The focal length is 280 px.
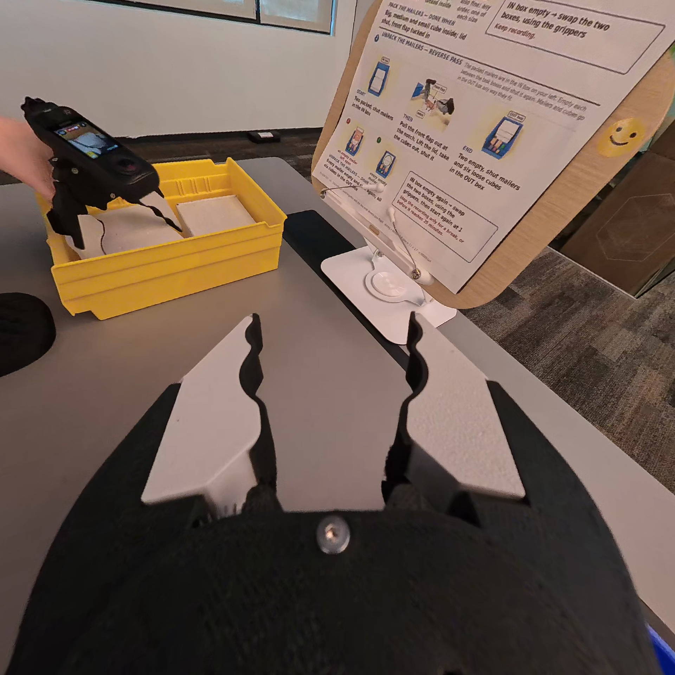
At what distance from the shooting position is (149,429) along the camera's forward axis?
0.075 meters

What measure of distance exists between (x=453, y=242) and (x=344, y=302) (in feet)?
0.703

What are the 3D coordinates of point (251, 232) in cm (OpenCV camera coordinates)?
(-12.3, -15.0, 40.6)

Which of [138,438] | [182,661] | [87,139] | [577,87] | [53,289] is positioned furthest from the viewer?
[53,289]

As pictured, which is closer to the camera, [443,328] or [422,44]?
[422,44]

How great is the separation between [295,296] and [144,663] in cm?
44.6

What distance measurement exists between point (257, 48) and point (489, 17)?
3058 millimetres

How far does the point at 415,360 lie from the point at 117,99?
308.1cm

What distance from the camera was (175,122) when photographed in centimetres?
233.9

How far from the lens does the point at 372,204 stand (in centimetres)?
36.7

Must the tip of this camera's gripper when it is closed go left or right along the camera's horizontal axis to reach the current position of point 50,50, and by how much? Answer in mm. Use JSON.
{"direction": "left", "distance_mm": 1770}

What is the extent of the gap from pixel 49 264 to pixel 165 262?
22.3 centimetres

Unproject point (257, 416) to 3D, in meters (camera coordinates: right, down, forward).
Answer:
(-0.022, 0.022, 0.078)

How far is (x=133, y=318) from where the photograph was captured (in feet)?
1.286

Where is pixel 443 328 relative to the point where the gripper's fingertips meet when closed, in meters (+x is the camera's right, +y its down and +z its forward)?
(0.181, -0.001, 0.324)

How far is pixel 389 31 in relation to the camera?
319 millimetres

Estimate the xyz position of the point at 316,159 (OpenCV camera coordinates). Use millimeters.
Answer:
(-32, -269, 429)

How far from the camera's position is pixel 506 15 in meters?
0.249

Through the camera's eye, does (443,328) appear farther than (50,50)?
No

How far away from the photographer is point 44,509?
25.4cm

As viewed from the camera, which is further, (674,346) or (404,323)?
(674,346)

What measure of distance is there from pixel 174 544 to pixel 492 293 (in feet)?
1.037

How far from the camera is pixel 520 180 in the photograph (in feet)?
0.841

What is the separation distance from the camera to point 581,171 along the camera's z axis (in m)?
0.230

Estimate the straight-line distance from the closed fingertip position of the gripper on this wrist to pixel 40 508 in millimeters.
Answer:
329

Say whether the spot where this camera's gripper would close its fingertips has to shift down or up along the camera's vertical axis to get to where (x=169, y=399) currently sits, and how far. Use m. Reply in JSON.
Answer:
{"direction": "down", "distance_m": 0.032}

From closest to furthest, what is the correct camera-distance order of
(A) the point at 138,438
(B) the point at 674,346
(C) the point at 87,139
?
(A) the point at 138,438, (C) the point at 87,139, (B) the point at 674,346
